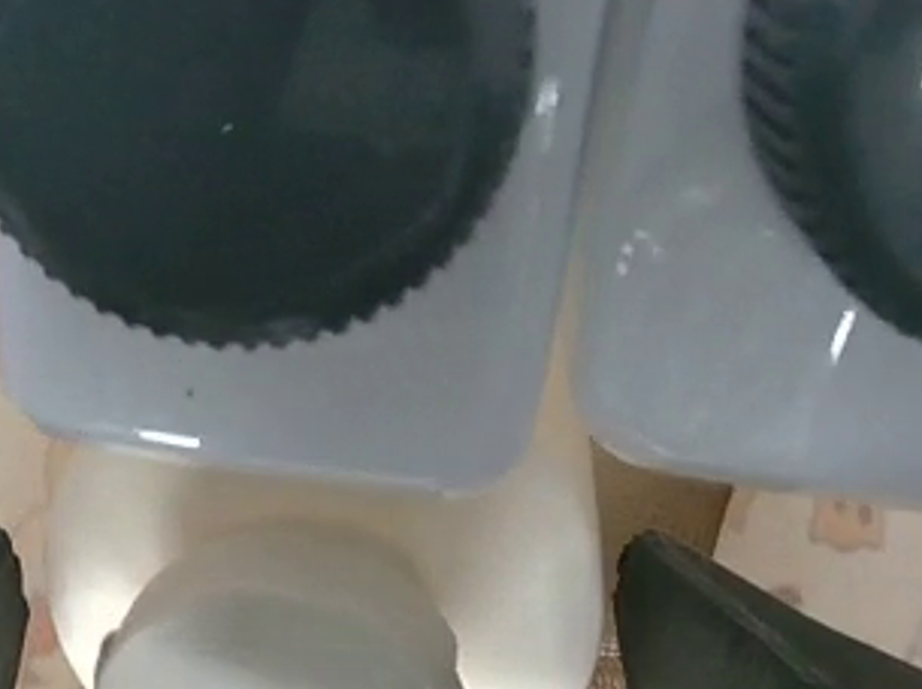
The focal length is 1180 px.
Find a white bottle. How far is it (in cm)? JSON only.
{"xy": [315, 663], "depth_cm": 11.4}
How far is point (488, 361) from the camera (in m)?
0.089
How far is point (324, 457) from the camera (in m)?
0.095
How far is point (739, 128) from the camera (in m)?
0.076
